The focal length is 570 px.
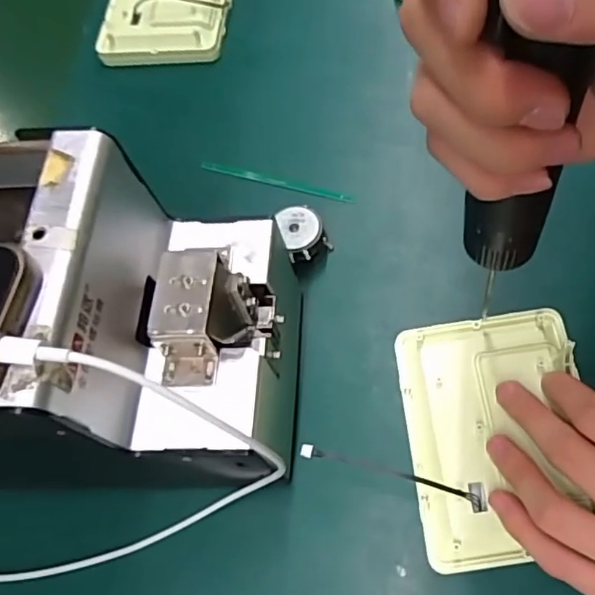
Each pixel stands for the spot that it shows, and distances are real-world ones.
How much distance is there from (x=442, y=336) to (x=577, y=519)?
127 mm

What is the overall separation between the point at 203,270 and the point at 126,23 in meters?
0.32

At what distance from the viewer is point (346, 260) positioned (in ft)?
1.25

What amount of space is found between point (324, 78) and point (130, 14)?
0.17 meters

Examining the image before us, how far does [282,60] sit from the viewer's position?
0.48 m

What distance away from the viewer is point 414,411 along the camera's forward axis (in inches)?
12.19

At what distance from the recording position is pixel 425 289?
35.9 cm

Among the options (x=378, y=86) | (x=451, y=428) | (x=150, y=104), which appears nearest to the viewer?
(x=451, y=428)

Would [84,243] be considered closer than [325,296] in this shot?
Yes

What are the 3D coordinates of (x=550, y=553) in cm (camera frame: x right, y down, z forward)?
(11.8, 11.9, 24.1)

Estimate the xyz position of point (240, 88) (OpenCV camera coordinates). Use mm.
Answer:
(-40, -163, 480)

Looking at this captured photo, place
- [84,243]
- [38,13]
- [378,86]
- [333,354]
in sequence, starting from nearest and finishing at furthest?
[84,243] < [333,354] < [378,86] < [38,13]

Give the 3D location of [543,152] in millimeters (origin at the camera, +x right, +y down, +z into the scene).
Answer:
(77, -45, 171)

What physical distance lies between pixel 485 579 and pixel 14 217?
0.30 m

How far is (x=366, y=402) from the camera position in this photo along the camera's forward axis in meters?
0.34

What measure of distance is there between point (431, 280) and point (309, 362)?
9.4 centimetres

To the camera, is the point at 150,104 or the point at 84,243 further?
the point at 150,104

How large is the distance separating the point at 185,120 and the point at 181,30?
0.230ft

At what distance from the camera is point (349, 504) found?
0.998 ft

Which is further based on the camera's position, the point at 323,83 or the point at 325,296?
the point at 323,83

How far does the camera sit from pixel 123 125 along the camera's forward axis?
0.50 metres

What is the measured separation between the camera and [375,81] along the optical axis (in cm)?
45.3

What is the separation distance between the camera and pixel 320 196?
0.41m
